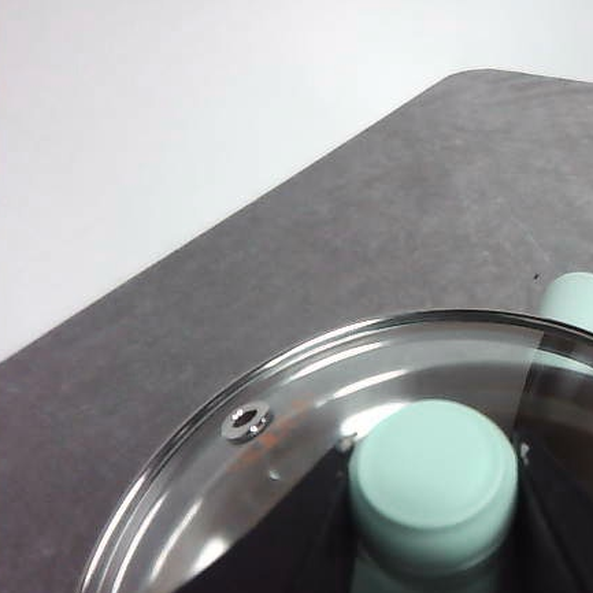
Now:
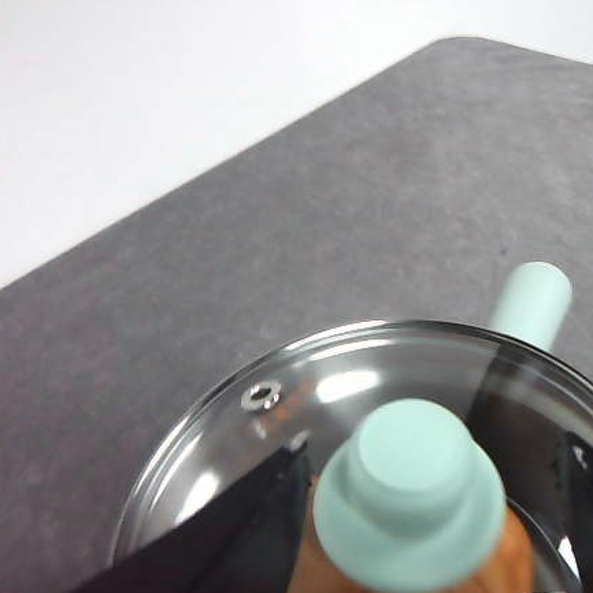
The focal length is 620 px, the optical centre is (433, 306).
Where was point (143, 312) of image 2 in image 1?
[162, 365]
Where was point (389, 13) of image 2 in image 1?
[400, 51]
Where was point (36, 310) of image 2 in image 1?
[53, 370]
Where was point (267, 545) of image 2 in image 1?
on the gripper
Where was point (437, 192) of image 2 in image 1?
[461, 221]
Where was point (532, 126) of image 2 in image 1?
[554, 149]
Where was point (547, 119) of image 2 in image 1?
[569, 141]
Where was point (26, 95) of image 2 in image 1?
[37, 150]
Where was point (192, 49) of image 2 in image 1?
[204, 97]
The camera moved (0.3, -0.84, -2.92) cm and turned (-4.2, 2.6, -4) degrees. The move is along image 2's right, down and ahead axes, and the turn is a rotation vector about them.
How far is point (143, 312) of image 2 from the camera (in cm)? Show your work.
In image 1: (162, 365)
Lens distortion: small
Corrected for the turn = (162, 365) rotated by (4.2, -2.6, 4) degrees = (127, 300)
Shift in x = 127 - 143 = -16 px
Pixels from centre = 127 - 433 = -306 px
Depth = (focal length * move right - pixels from centre * move ahead) / shift = (620 * 0.3 - (-306) * (-2.92)) / (-16) = (186 - 893.52) / (-16) = -707.52 / (-16) = 44.2 cm
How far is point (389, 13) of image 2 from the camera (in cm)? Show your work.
In image 1: (400, 51)
Lens distortion: small
Corrected for the turn = (400, 51) rotated by (4.2, -2.6, 4) degrees = (390, -7)
Shift in y = -7 - 13 = -20 px
Pixels from centre = -7 - 306 = -313 px
Depth = (focal length * move down - pixels from centre * move ahead) / shift = (620 * (-0.84) - (-313) * (-2.92)) / (-20) = (-520.8 - 913.96) / (-20) = -1434.76 / (-20) = 71.7 cm
